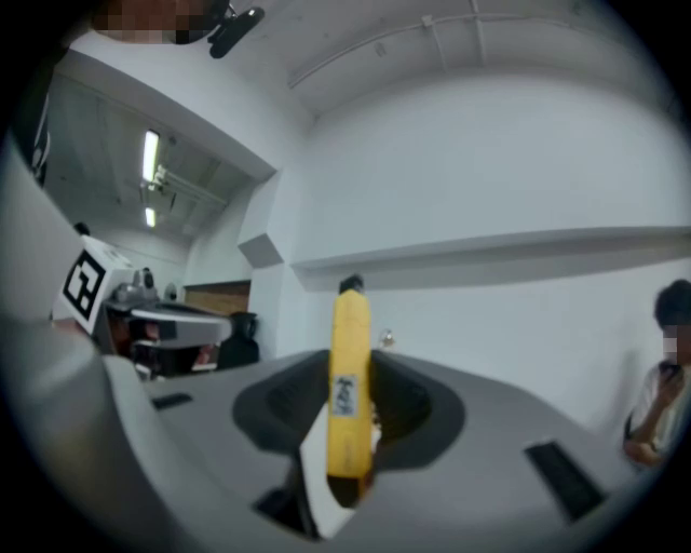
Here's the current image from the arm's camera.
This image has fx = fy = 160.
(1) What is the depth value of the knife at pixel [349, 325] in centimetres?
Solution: 11.5 cm
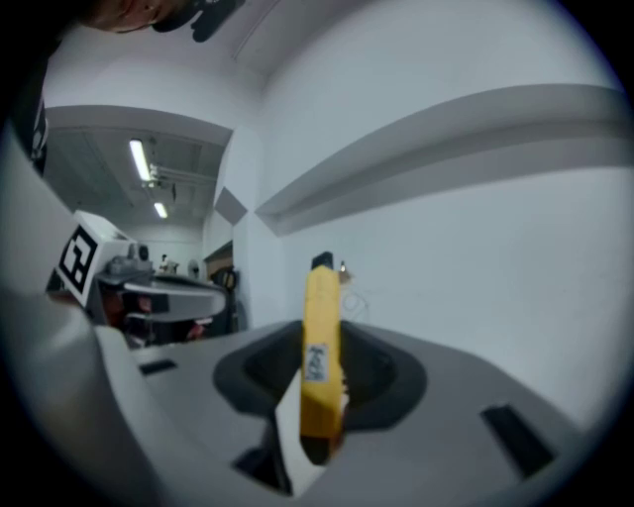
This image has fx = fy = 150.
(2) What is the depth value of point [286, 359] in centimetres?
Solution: 8.6 cm
